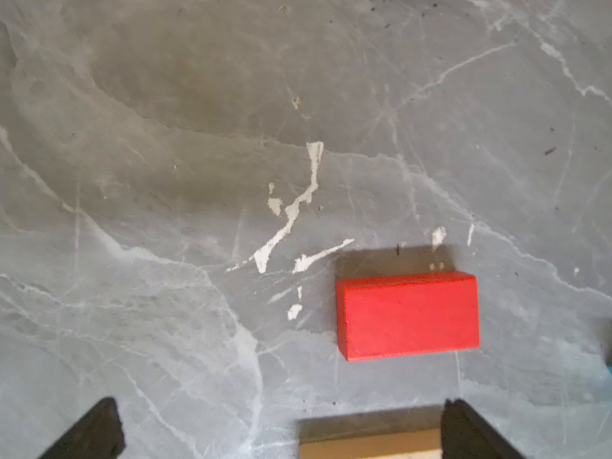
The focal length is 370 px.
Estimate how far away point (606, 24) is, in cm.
18.0
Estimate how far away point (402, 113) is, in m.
0.17
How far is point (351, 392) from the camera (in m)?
0.17
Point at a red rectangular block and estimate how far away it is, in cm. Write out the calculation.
Location: (406, 314)
Edges: (337, 321), (478, 309)
Apparent size = √((478 − 337)² + (321 − 309)²) = 142 px
Physical size ≈ 6.1 cm
Distance from the camera = focal length × physical size / apparent size = 370 × 6.1 / 142 = 15.9 cm
